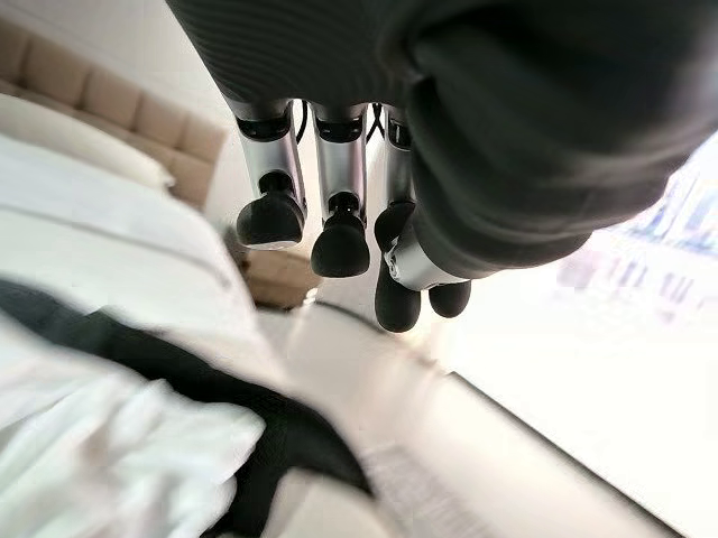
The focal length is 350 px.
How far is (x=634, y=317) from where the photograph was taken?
1.628 meters

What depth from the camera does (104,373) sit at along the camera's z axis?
222mm

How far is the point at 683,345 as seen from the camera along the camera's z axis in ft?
4.871

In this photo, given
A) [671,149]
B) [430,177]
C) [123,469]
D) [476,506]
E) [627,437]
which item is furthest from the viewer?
[627,437]

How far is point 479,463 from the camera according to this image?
138.1 centimetres

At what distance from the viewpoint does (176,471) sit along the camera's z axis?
205 mm

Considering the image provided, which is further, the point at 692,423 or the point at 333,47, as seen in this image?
the point at 692,423

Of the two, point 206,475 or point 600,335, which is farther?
point 600,335

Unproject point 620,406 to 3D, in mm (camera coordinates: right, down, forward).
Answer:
(1153, 539, 1584)

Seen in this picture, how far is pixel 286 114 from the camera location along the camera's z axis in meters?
0.122

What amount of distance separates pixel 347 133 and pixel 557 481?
186.3 centimetres

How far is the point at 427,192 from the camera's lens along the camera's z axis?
0.275ft

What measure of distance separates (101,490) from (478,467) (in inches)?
56.31

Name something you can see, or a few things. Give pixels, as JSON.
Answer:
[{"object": "cloth", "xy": [101, 450]}]

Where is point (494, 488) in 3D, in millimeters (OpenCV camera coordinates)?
(457, 720, 1253)

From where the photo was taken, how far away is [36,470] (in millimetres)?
162

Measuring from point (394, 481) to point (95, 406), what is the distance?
1.010 m

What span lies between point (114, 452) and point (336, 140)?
0.658ft
